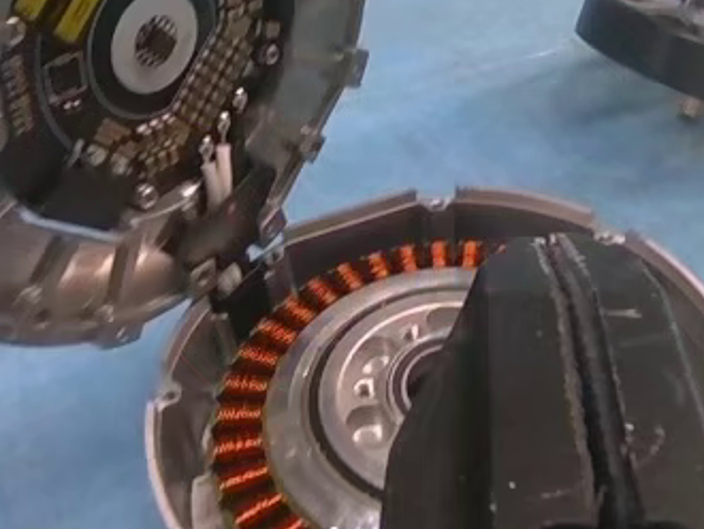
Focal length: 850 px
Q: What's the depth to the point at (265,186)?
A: Roughly 6.0 in.
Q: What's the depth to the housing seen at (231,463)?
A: Roughly 5.4 in.
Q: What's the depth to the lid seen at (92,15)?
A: Roughly 4.5 in.
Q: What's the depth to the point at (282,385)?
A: Roughly 5.7 in.
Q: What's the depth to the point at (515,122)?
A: Roughly 9.5 in.
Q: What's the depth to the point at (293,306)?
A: Roughly 6.3 in.
